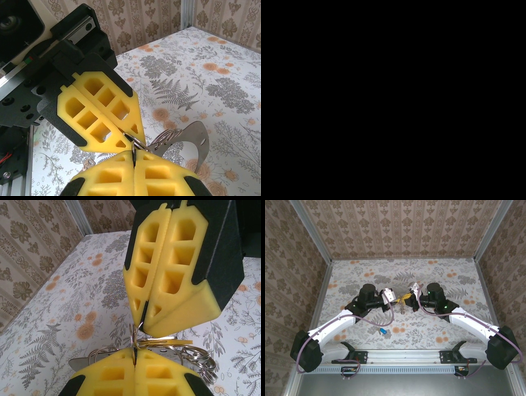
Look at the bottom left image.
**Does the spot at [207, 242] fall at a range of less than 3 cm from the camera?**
No

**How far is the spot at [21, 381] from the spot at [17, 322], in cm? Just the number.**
20.1

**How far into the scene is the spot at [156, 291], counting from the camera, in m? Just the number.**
0.078

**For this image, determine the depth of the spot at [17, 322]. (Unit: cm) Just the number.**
47.5

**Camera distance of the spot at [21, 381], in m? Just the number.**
0.342

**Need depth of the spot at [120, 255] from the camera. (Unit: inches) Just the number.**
22.3

